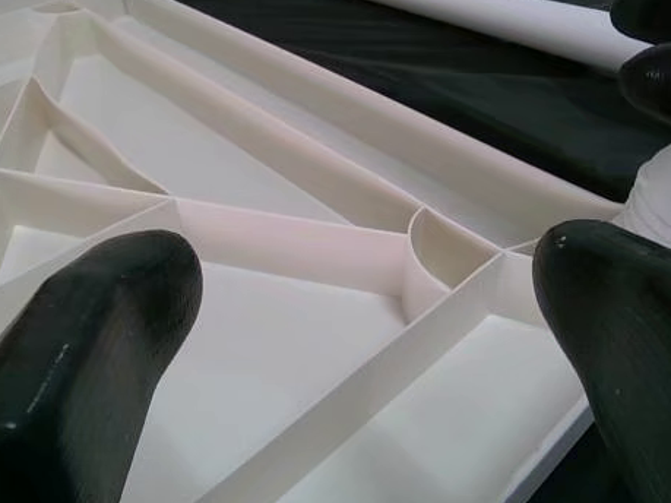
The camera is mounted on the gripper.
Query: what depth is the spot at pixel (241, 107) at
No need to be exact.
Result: 31 centimetres or so.
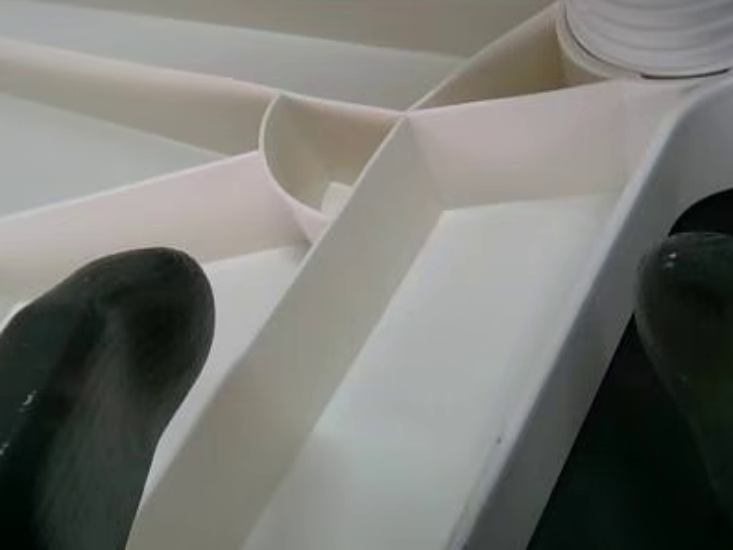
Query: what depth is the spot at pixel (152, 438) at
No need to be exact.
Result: 9 centimetres or so.
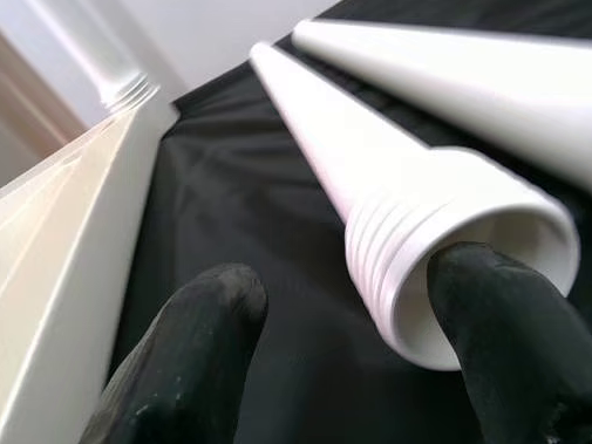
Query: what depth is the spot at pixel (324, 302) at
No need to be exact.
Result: 17 centimetres or so.
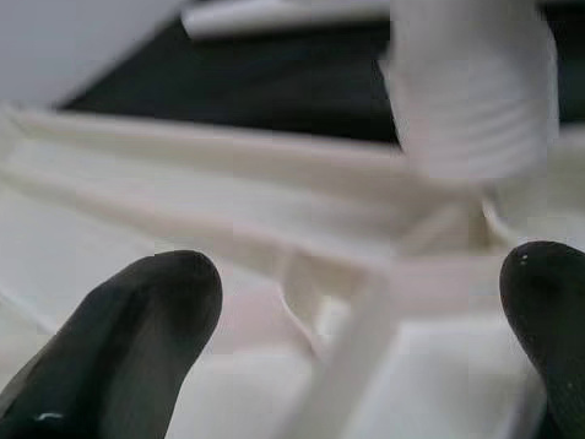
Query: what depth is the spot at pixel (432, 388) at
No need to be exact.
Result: 14 centimetres or so.
